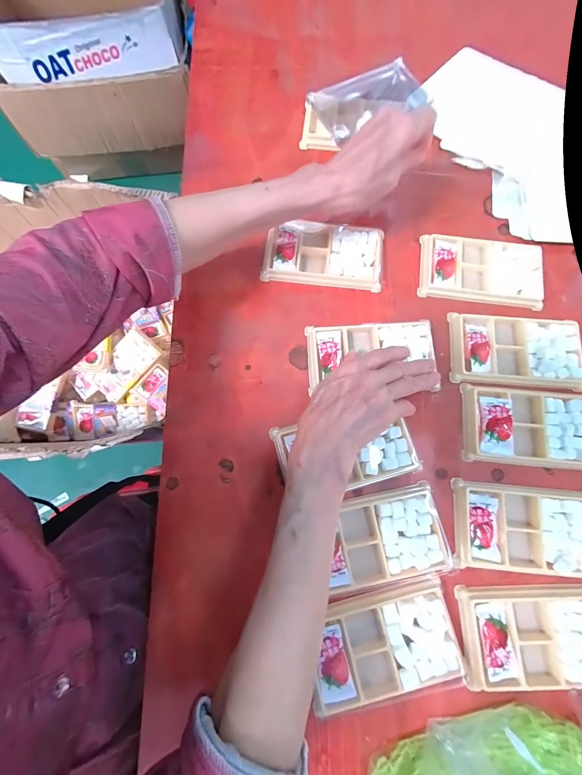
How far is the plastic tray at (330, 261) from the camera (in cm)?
34.4
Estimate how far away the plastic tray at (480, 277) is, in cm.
33.8
